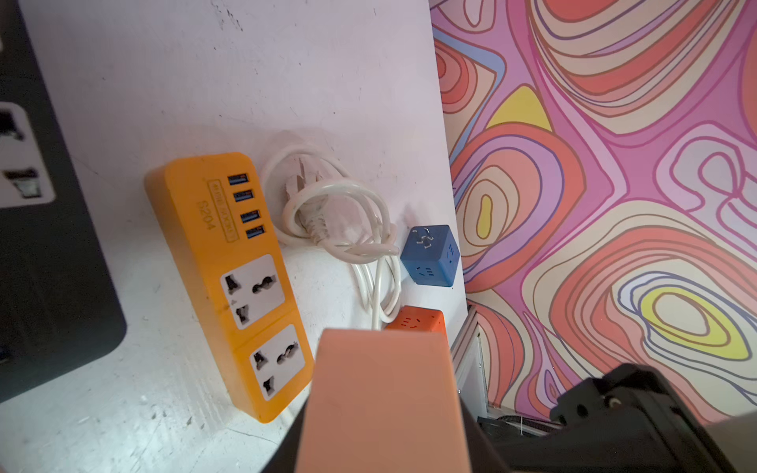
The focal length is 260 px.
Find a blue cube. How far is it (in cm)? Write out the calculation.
Position in the image: (429, 257)
Opposite edges: (427, 284), (432, 226)
Size in pixels = √((432 - 427)² + (284 - 226)²) = 58 px
True size ≈ 8.0 cm
Distance from the camera = focal length · true size / size in pixels = 260 · 8.0 / 58 = 35.9 cm
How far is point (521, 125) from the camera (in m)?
0.511
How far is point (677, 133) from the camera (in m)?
0.401
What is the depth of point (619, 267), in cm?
48.0
